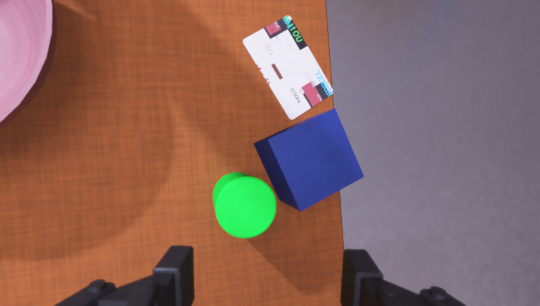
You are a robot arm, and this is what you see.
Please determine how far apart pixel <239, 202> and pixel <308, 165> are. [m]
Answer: 0.057 m
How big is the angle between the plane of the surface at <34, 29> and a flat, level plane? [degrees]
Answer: 37 degrees
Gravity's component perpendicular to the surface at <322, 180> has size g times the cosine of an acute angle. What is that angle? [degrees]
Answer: 0 degrees
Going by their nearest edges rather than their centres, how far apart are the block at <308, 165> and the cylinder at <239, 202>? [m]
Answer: 0.013 m
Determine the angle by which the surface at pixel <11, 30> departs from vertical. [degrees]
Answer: 79 degrees
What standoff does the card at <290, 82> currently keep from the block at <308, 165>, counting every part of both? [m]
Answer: 0.005 m
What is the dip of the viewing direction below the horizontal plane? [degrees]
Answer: 76 degrees
